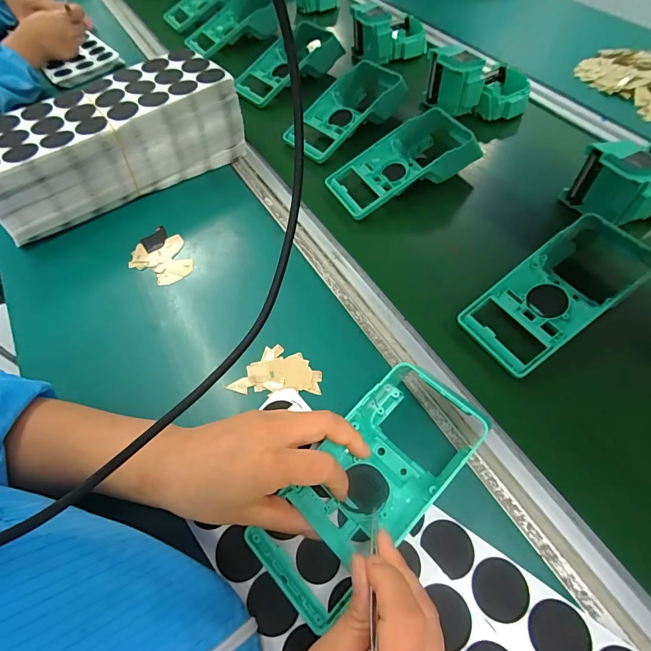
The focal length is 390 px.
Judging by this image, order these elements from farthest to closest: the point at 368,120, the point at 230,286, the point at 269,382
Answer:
the point at 368,120, the point at 230,286, the point at 269,382

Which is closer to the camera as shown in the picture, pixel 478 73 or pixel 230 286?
pixel 230 286

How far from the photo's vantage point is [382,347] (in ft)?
1.22

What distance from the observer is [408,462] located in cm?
30.3

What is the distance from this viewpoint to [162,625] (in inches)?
7.61

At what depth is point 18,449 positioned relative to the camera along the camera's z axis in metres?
0.25

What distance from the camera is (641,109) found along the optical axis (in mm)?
549

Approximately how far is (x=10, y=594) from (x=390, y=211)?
0.46 m

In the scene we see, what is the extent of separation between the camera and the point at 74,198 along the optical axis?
44.8 cm

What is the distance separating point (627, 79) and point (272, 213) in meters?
0.56

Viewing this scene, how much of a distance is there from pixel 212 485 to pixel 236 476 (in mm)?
16

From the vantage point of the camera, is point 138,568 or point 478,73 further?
point 478,73

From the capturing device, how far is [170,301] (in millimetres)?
411

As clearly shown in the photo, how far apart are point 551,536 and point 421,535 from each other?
0.10m

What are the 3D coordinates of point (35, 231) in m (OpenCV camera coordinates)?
(-0.333, -0.109, 0.447)

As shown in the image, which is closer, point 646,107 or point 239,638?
point 239,638

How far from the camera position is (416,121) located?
49.1 centimetres

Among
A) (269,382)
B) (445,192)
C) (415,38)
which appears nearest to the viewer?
(269,382)

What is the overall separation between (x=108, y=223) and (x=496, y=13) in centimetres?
86.8

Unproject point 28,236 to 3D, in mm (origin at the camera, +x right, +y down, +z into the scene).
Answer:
(-340, -101, 445)

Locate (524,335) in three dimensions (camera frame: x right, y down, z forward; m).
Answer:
(0.190, 0.010, 0.370)

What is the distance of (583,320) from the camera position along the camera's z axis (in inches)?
13.85

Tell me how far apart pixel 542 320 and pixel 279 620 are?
32.0 cm
